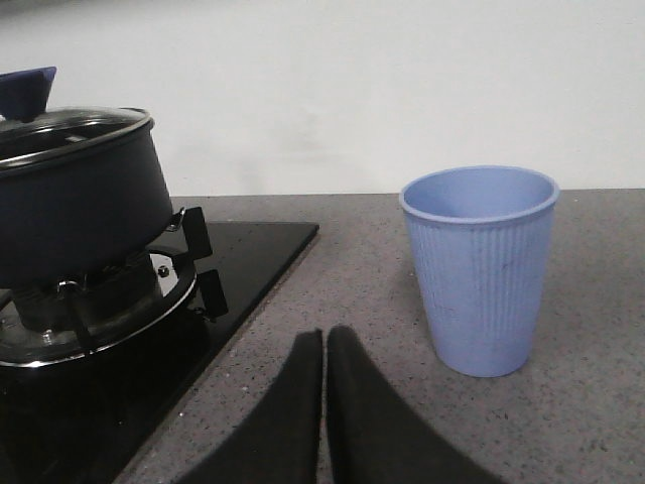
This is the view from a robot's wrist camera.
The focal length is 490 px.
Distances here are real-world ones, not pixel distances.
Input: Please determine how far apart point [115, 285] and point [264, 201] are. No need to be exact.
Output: approx. 26 cm
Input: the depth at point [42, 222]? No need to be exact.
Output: approx. 32 cm
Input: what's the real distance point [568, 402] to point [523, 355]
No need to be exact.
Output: approx. 3 cm
